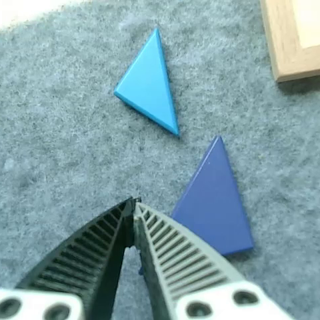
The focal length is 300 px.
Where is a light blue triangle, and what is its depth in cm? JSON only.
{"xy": [148, 82], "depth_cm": 12.8}
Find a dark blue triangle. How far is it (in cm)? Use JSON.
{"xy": [215, 200], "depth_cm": 11.9}
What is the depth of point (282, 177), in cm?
12.4
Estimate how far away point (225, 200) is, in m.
0.119
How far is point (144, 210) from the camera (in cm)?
11.8
